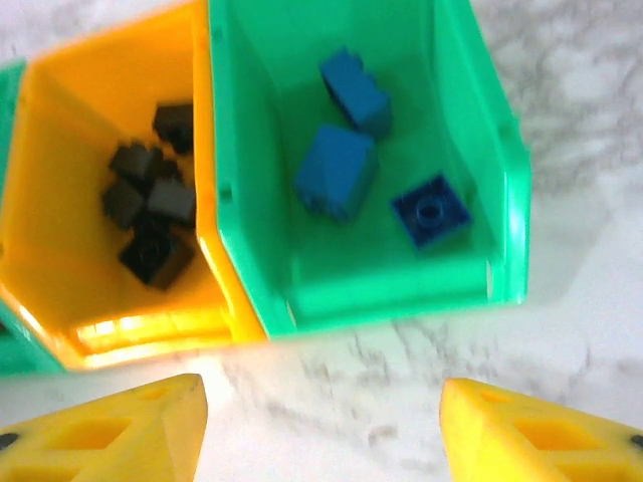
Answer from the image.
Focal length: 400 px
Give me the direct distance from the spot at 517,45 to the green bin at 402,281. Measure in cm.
17.6 centimetres
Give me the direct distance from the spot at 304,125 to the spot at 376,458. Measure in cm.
19.9 centimetres
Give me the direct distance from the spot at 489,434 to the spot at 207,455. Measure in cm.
19.5 centimetres
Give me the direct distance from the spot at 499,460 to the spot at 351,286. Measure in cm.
11.2 centimetres
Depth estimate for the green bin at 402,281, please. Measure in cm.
17.0 centimetres
